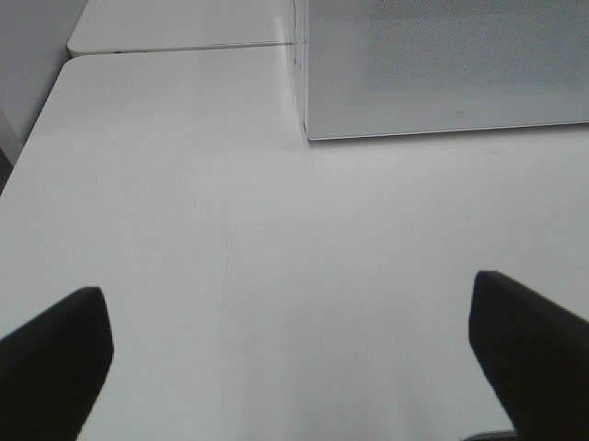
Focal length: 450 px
[request] Find the distance between the spot at (374, 287) and the camera. In cm, please. Format: JSON
[reply] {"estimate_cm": 42.4}
[request] How far does the camera sit from the spot at (113, 136)? In cm, please. Format: JSON
[reply] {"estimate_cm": 58.0}
[request] Can you tell how far the spot at (75, 263) is from the camera? In cm, please. Format: JSON
[reply] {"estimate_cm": 45.2}
[request] What's the distance to the spot at (91, 355) from the camera position? In cm, please. Format: JSON
[reply] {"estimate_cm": 11.0}
